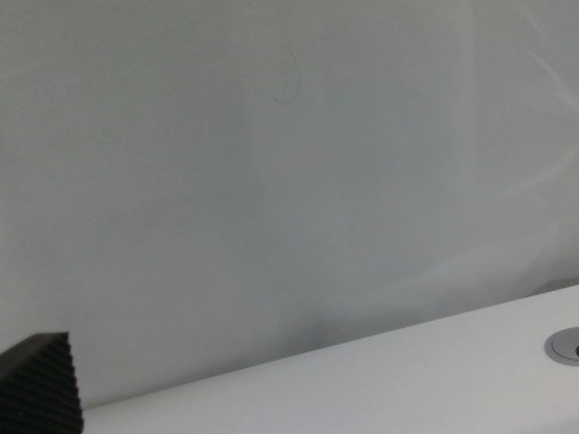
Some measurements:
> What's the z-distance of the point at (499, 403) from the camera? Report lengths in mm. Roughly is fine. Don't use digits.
four hundred seventy-three millimetres
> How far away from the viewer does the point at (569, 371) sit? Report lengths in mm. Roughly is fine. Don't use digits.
four hundred eighty-eight millimetres
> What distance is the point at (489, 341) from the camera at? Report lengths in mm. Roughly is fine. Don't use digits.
five hundred fifty-eight millimetres
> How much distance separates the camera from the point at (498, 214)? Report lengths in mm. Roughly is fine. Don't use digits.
six hundred thirty-five millimetres
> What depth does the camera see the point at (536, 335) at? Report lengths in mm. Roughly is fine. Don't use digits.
five hundred fifty millimetres
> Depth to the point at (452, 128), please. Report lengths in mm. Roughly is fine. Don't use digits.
six hundred one millimetres
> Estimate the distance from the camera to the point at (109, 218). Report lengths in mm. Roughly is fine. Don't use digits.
five hundred seventy-eight millimetres
